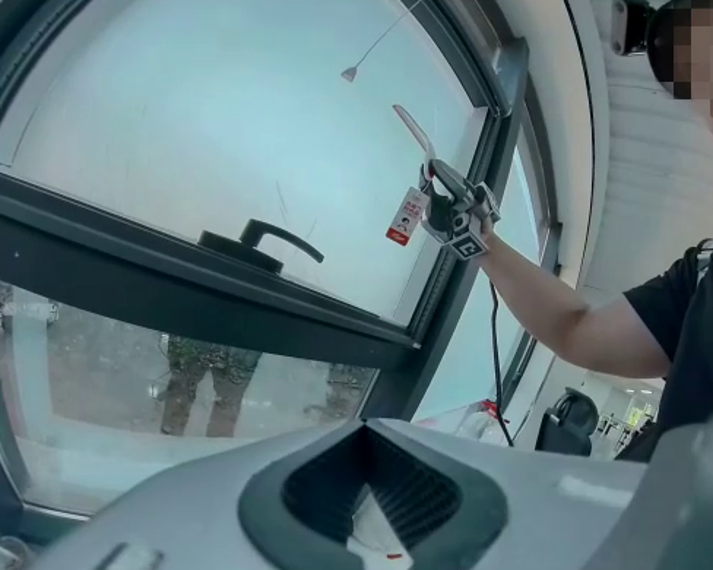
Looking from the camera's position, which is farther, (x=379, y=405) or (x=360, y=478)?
(x=379, y=405)

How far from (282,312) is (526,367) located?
9.426 ft

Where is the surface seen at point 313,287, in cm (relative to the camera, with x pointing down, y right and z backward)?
(0.3, -7.1, -35.9)

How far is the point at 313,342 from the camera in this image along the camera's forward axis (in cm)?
33.4

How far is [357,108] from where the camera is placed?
36.0 centimetres

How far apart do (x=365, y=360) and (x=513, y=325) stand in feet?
4.755

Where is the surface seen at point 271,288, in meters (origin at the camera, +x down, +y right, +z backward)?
(0.004, -0.113, -0.281)

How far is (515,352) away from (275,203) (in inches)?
80.16

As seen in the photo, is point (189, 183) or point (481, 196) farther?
point (481, 196)

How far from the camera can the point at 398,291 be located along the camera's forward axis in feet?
1.698

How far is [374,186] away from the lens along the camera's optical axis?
420 mm

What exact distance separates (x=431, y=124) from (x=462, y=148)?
0.441 feet

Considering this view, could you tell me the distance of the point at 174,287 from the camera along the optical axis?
20.6 cm

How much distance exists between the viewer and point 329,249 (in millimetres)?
388

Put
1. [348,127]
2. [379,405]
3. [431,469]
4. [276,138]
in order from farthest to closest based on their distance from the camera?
[379,405], [348,127], [276,138], [431,469]

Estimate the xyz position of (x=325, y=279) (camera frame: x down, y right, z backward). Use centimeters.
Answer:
(-0.9, -5.5, -38.7)

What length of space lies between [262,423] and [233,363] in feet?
0.577

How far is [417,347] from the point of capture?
19.36 inches

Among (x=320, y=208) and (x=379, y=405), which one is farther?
(x=379, y=405)

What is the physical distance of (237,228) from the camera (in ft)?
0.944

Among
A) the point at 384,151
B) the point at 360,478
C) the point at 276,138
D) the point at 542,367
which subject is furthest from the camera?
the point at 542,367

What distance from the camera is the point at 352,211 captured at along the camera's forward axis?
1.320ft

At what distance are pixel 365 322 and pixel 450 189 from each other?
0.938ft
